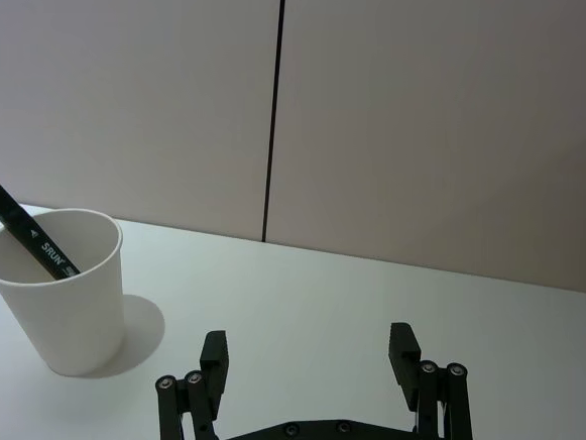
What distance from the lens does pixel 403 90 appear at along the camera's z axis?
363mm

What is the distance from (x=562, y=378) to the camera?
0.370 meters

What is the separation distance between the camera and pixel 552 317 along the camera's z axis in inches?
16.99

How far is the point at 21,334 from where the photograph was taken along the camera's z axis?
0.353 m

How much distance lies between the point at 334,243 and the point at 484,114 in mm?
212

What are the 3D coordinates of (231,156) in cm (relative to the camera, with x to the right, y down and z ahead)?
(-6.6, -6.8, 42.9)

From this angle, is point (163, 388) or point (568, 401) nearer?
point (163, 388)

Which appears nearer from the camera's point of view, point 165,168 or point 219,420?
point 219,420

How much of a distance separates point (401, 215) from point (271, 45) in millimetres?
223

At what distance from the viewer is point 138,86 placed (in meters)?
0.397

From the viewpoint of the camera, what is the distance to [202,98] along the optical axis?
0.396 meters

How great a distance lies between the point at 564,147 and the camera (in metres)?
0.370

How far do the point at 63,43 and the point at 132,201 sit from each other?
0.588ft

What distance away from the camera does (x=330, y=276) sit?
0.452m

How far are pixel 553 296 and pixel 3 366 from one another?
0.561 m

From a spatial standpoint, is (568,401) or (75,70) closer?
(568,401)

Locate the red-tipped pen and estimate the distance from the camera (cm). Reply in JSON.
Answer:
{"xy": [29, 233], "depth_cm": 28.9}

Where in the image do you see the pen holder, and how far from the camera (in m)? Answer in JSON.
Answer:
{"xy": [61, 294], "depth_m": 0.259}

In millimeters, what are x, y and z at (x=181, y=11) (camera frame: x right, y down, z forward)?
(-99, -184, 351)
